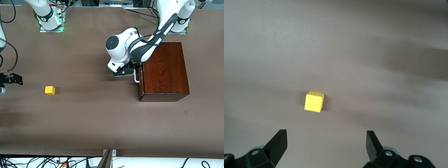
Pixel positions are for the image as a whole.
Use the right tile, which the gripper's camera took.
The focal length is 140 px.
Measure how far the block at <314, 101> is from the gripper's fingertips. 10.0 in
